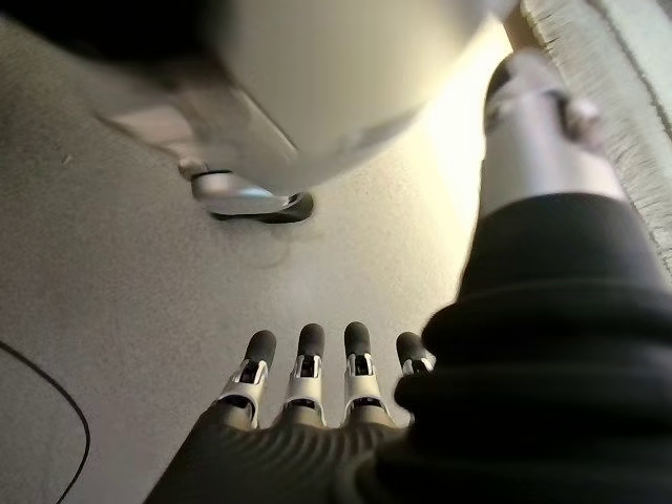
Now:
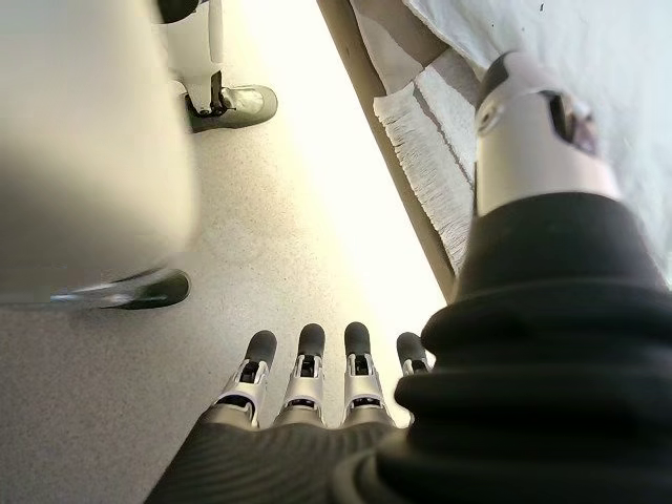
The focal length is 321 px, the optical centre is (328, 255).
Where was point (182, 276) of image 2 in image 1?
[308, 195]
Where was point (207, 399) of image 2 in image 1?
[327, 313]
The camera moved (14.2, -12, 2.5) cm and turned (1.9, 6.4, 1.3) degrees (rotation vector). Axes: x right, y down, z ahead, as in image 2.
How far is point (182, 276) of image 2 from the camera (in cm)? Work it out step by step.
Same point in image 1: (308, 195)
Lens distortion: small
With the camera's turn undone = (308, 195) rotated by (-1.9, -6.4, -1.3) degrees = (271, 206)
Parallax in x = 271 − 182 = 89 px
Pixels from centre = 271 − 328 = -57 px
Depth = (focal length × move right − pixels from centre × move ahead) / parallax = (321 × 14.2 − (-57) × 2.5) / 89 = (4558.2 − (-142.5)) / 89 = 4700.7 / 89 = 52.8 cm
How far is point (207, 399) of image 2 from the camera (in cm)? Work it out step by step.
Same point in image 1: (327, 313)
Lens distortion: small
With the camera's turn undone = (327, 313) rotated by (-1.9, -6.4, -1.3) degrees = (292, 325)
Parallax in x = 292 − 207 = 85 px
Pixels from centre = 292 − 328 = -36 px
Depth = (focal length × move right − pixels from centre × move ahead) / parallax = (321 × 14.2 − (-36) × 2.5) / 85 = (4558.2 − (-90)) / 85 = 4648.2 / 85 = 54.7 cm
